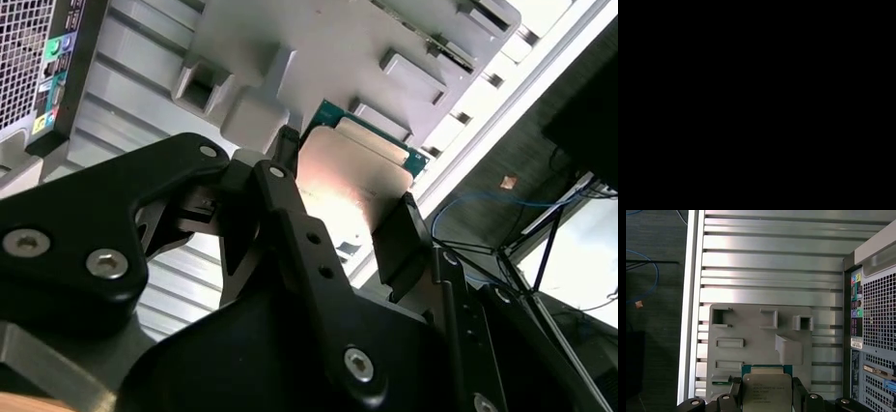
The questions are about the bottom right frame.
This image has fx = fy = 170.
In camera coordinates, the spot at (889, 303) has a depth of 24 cm.
Out of the cpu at (767, 390) and the spot at (676, 343), closest to the camera is the cpu at (767, 390).
The offset in depth of the spot at (656, 387) relative to the spot at (829, 342) is 80 cm.
